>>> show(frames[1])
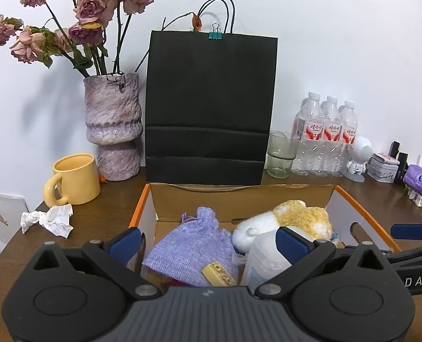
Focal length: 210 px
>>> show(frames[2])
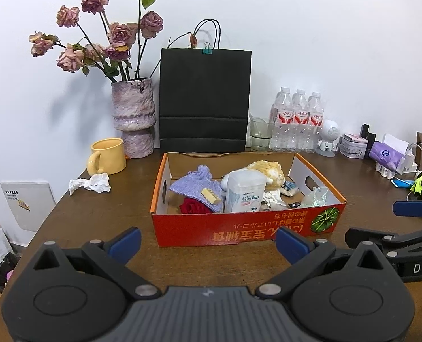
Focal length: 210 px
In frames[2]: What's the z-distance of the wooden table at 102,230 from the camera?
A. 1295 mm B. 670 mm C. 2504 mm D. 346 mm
D

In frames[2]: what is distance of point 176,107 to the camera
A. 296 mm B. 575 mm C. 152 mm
B

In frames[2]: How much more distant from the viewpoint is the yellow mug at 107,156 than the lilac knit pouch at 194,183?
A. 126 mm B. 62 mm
A

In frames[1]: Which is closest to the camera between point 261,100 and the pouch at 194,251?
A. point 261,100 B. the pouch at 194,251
B

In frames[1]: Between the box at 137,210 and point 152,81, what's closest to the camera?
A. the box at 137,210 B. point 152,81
A

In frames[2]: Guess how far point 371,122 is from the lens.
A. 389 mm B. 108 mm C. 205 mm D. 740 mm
D

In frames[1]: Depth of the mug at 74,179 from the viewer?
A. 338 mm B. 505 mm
A

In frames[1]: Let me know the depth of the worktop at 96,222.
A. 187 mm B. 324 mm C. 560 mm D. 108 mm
B

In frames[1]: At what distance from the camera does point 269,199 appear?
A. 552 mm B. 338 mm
B

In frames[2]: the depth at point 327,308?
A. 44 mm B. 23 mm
A

